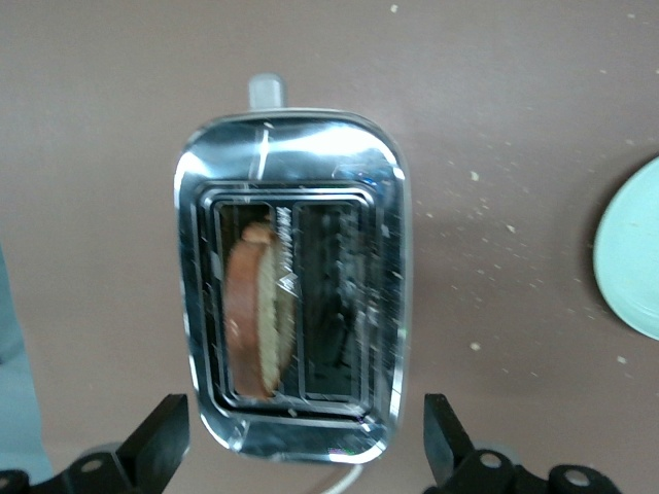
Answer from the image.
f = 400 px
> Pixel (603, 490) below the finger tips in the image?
Yes
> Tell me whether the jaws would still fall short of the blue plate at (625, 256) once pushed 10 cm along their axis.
Yes
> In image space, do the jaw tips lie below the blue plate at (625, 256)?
Yes
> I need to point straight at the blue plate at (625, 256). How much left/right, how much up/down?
Right 29.9 cm, up 3.7 cm
